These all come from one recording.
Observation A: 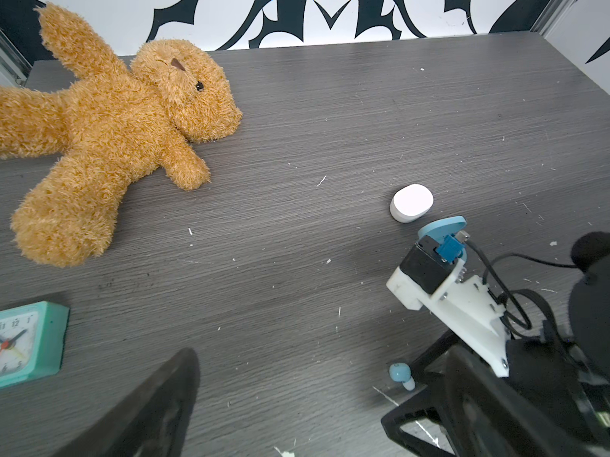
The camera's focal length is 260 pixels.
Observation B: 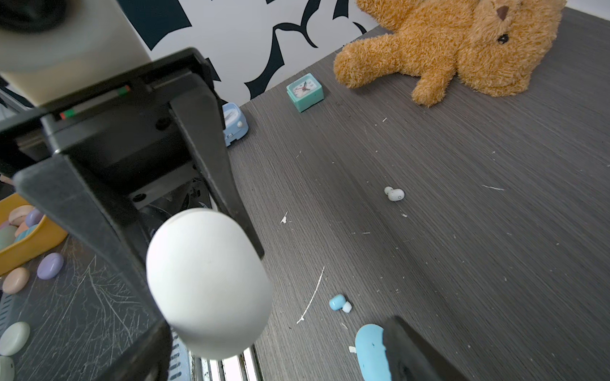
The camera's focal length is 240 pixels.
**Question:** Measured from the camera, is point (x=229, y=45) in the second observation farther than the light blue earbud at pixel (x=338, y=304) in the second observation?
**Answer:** yes

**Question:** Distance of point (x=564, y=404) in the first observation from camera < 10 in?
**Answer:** yes

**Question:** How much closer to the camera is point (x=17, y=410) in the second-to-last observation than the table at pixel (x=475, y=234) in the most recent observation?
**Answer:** 3.0 in

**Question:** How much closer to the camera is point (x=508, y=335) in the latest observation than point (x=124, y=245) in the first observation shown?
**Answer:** 2.0 in

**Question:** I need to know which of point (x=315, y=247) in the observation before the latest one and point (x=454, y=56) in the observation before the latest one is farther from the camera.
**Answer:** point (x=454, y=56) in the observation before the latest one

